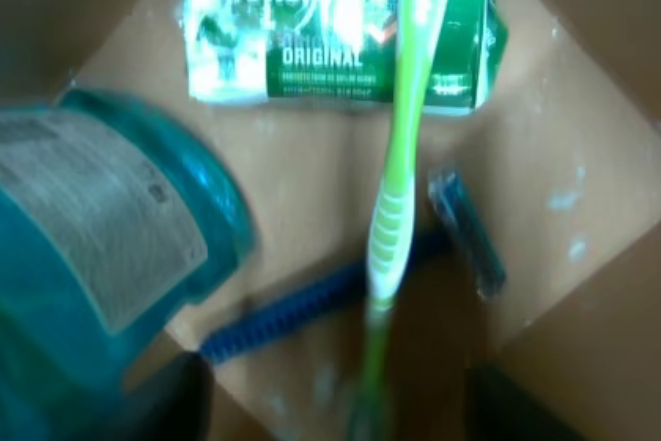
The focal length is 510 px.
Q1. If a vertical crop line were drawn between the green Dettol soap pack at (334, 13) and the teal mouthwash bottle at (3, 277), which side, right or left, should you keep to retain the green Dettol soap pack at (334, 13)?
A1. right

Q2. If a scanner read the photo column by column starting from the right, which would it reach first: the teal mouthwash bottle at (3, 277) or the green Dettol soap pack at (334, 13)?
A2. the green Dettol soap pack

Q3. If someone said the green Dettol soap pack at (334, 13) is nearer the camera than the teal mouthwash bottle at (3, 277), would they be wrong or right?
A3. wrong

Q4. In a camera coordinate system whose z axis points into the scene, would the green Dettol soap pack at (334, 13) sit at a higher z than the teal mouthwash bottle at (3, 277)?
A4. yes

